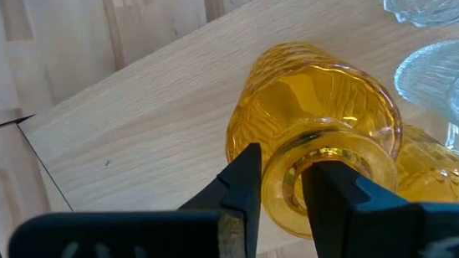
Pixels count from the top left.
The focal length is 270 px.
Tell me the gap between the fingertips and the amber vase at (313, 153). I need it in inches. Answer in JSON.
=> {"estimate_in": 0.9}
